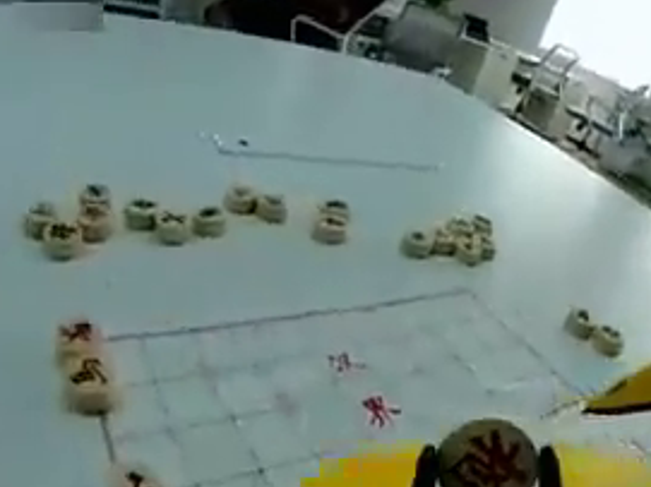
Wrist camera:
> How far does the camera sit from the point at (397,29) in inches?
115.0 inches
> Check: the point at (75,89) nearer than 40 inches to camera? Answer yes or no.
yes
> Looking at this photo, what's the depth of the point at (436,202) in inches?
20.4 inches
> How far apart, point to point, are the point at (75,89) and the point at (397,29) in inches?
108.9 inches
> I'd like to know which is nearer the camera: the point at (510,157) or the point at (503,413).
the point at (503,413)
> How much extra depth does the point at (568,77) have over the point at (287,269) in inches?
152.5 inches
